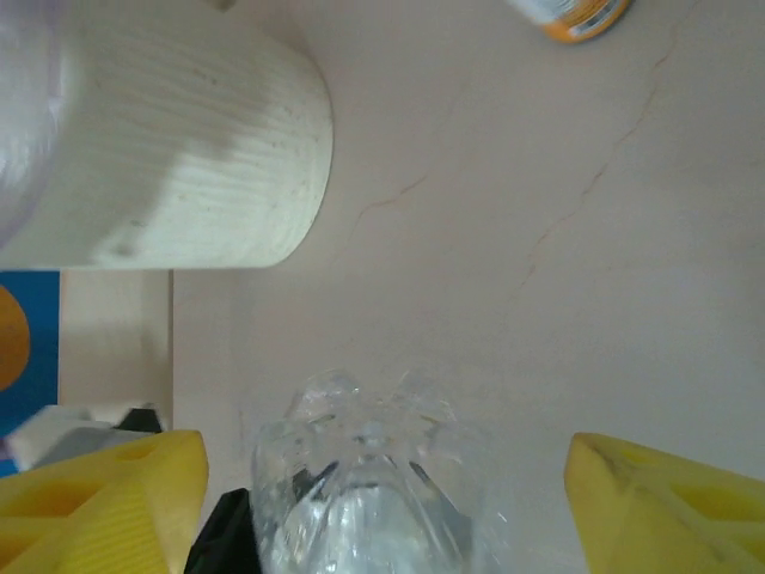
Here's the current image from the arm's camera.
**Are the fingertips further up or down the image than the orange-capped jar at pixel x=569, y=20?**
Down.

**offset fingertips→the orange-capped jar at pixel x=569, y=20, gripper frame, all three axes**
9.2 centimeters right, then 8.7 centimeters up, then 20.2 centimeters forward.

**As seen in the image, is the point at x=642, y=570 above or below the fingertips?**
Below.

